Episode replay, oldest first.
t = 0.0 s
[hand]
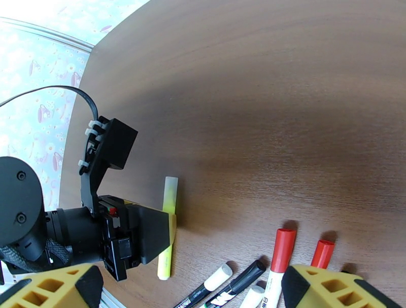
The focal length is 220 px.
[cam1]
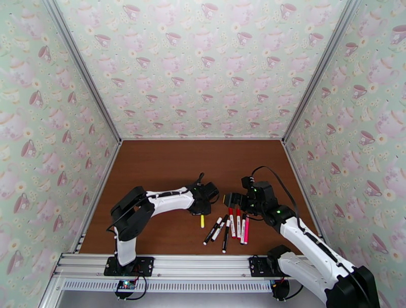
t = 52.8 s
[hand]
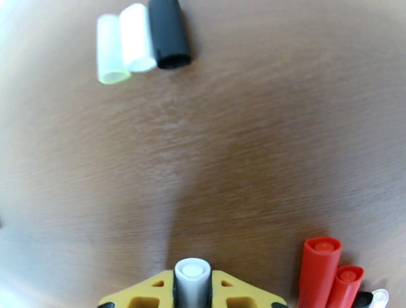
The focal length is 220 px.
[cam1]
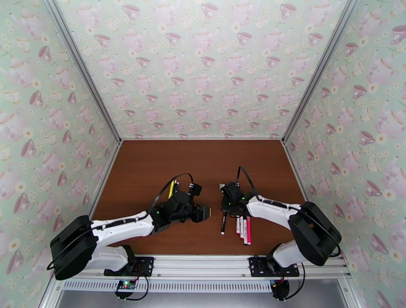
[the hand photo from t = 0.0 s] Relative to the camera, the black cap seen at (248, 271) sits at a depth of 18.0 cm.
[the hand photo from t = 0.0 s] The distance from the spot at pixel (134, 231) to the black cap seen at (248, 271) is 11.2 cm.
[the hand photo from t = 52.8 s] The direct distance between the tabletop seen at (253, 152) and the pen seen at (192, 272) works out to 5.4 cm.
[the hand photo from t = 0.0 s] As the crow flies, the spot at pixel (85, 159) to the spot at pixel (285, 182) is 18.6 cm.
